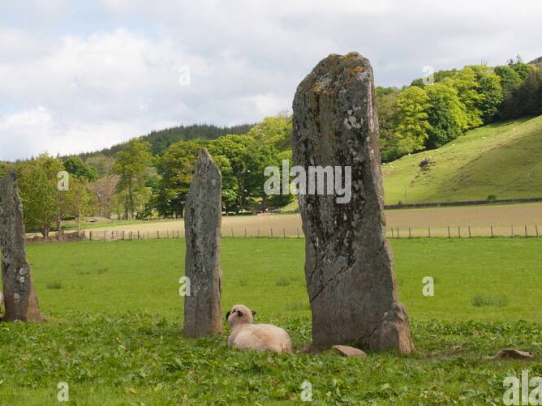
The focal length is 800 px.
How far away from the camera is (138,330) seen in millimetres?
23898

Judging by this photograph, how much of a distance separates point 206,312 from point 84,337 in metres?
3.43

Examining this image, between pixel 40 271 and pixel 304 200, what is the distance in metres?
41.4

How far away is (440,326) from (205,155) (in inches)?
323

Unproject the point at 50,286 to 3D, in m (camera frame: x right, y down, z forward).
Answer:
(-12.06, 4.60, 44.30)

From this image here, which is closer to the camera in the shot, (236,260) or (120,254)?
(236,260)

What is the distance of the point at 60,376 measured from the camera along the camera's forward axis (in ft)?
52.7

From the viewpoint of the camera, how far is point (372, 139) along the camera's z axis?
59.6 feet

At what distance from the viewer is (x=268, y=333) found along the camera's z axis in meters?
18.0

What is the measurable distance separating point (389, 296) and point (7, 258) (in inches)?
590

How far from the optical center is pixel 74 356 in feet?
60.3

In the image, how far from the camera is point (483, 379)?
1310 cm

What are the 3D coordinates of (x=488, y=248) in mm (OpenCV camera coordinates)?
(14902, 3120, 54098)

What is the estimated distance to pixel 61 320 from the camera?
1099 inches

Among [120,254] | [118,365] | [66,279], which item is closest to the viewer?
[118,365]

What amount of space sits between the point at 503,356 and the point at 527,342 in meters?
3.27

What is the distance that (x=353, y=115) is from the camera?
18197mm

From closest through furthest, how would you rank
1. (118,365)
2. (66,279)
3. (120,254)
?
(118,365) < (66,279) < (120,254)

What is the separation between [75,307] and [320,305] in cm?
1866

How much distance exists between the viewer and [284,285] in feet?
132

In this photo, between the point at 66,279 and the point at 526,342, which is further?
the point at 66,279

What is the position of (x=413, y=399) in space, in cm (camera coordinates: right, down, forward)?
(214, 294, 1182)

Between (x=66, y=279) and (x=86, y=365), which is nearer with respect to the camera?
(x=86, y=365)
